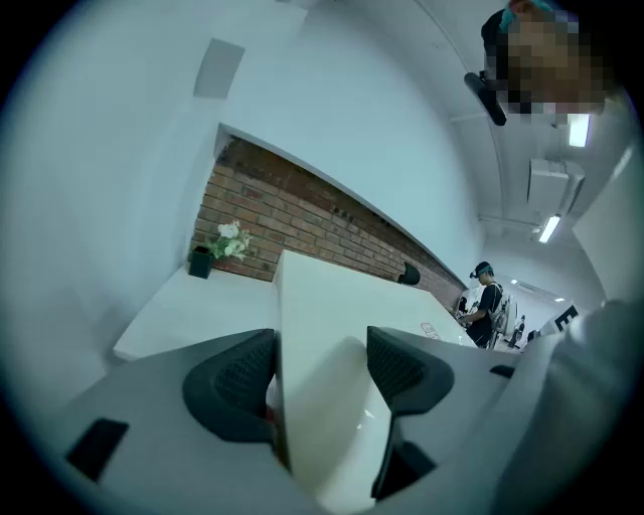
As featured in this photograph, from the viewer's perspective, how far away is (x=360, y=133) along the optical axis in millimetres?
741

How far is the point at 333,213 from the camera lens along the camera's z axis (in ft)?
3.404

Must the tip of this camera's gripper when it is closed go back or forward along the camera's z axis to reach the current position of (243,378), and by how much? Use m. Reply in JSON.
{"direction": "back", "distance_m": 0.053}

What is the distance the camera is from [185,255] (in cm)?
63.5

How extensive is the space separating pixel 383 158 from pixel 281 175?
67.8 centimetres

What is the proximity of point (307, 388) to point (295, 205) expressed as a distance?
3.018 ft

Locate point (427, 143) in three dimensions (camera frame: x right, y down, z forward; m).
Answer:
(0.976, -1.057, 1.041)

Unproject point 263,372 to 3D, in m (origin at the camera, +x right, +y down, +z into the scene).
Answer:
(-0.034, 0.067, 0.073)

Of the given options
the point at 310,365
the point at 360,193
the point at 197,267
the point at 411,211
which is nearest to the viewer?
the point at 310,365

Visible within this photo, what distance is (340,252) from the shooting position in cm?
114.0

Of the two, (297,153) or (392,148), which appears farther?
(392,148)

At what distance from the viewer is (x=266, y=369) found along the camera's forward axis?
76 mm

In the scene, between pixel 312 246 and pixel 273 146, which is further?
pixel 312 246

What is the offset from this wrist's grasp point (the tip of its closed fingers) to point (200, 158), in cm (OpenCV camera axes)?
(-49.8, -45.8, 34.8)

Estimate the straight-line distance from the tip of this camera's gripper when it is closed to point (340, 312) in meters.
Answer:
0.013

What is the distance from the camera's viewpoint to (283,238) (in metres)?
0.899

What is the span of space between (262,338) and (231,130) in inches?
34.11

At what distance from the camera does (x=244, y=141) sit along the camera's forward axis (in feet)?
2.150

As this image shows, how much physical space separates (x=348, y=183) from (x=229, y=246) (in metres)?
0.710

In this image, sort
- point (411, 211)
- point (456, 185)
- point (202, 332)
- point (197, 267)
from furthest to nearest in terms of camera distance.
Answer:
point (456, 185), point (411, 211), point (197, 267), point (202, 332)

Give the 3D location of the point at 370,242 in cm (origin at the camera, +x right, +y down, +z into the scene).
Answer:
(43.1, -12.9, 128.9)

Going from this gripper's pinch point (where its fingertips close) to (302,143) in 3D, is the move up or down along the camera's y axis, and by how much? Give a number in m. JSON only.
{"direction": "up", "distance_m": 0.611}

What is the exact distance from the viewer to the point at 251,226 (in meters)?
0.789

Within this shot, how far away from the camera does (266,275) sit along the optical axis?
0.890 m

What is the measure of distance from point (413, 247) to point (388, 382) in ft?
6.470

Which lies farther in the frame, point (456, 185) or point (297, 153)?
point (456, 185)

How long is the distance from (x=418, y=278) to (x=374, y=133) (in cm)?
138.7
